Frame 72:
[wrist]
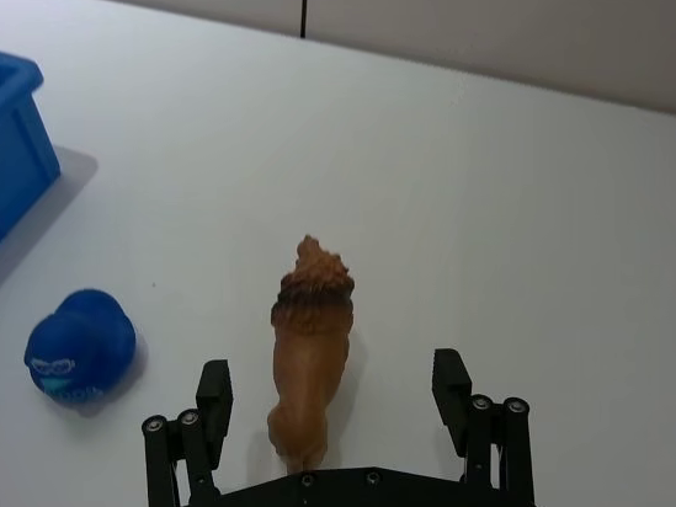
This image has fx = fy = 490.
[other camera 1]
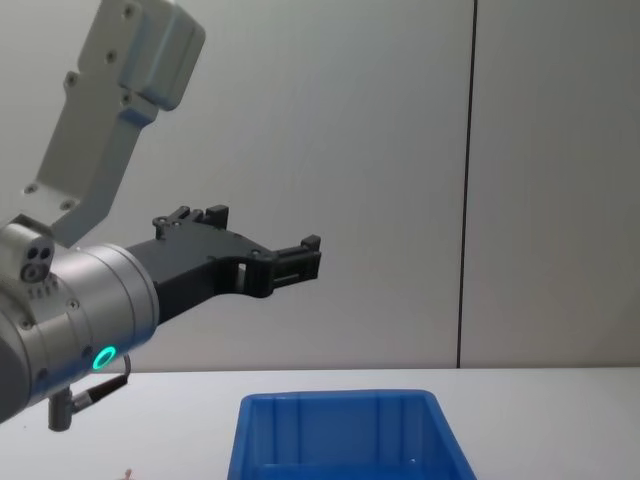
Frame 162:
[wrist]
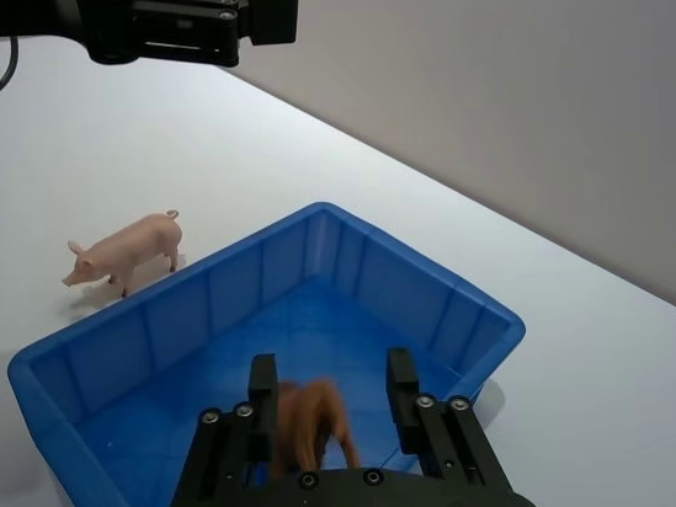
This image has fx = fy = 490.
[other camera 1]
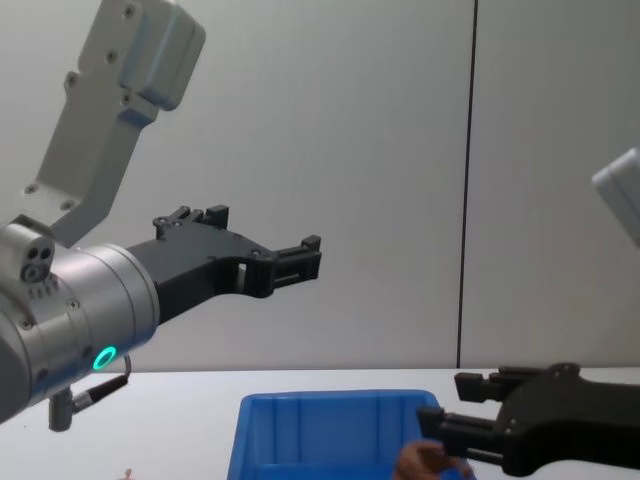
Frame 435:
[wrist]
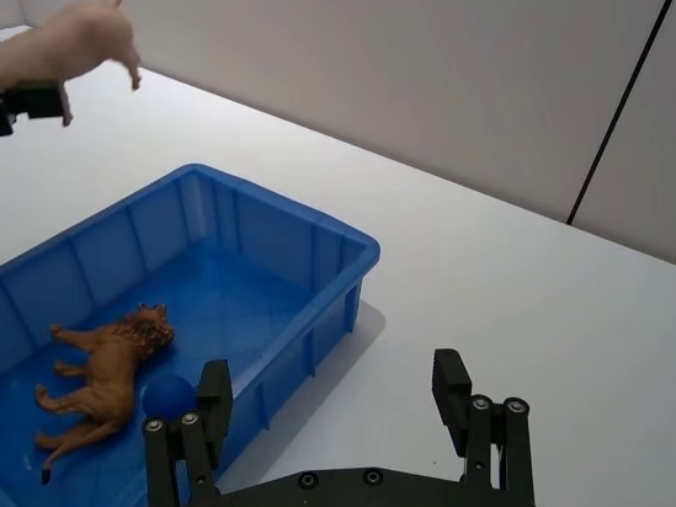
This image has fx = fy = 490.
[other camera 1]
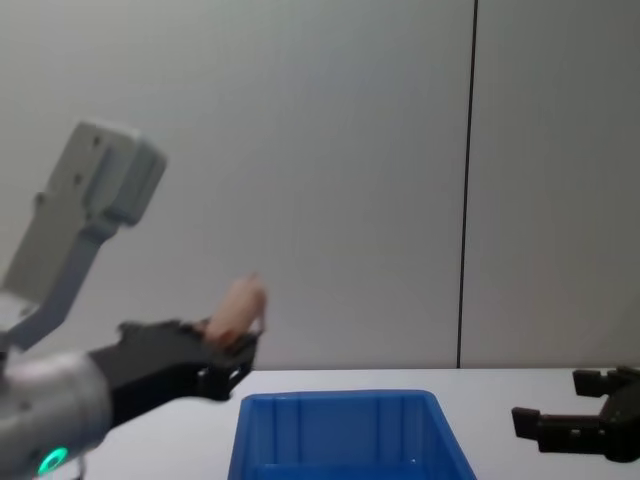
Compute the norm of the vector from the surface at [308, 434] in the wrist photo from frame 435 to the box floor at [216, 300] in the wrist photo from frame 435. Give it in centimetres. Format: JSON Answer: {"answer_cm": 12.7}
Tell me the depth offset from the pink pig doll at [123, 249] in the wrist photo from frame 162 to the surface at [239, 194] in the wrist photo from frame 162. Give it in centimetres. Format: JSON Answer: {"answer_cm": 15.2}
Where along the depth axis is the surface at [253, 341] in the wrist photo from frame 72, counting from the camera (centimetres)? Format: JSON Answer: {"answer_cm": 24.3}
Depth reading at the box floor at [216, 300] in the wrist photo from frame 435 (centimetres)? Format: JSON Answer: {"answer_cm": 36.4}
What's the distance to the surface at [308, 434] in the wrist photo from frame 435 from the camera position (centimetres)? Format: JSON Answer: {"answer_cm": 29.0}
